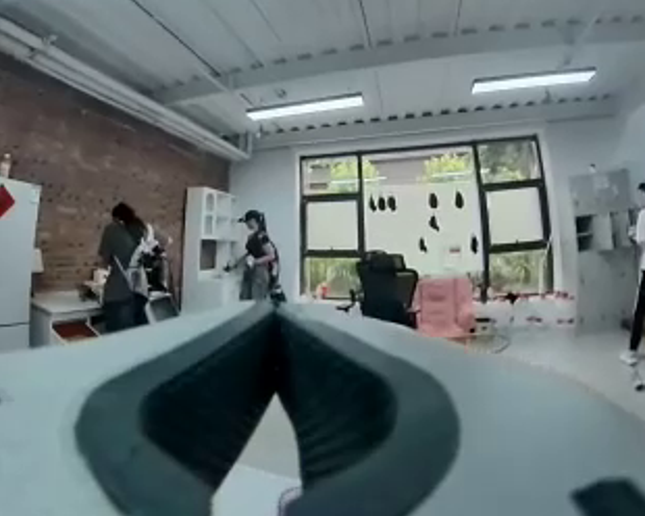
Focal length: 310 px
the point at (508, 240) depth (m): 4.2
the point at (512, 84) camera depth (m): 2.3
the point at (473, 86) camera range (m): 2.4
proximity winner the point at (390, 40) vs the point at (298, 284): point at (390, 40)
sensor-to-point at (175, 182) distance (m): 3.6
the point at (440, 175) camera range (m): 4.3
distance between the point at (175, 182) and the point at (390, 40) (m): 3.0
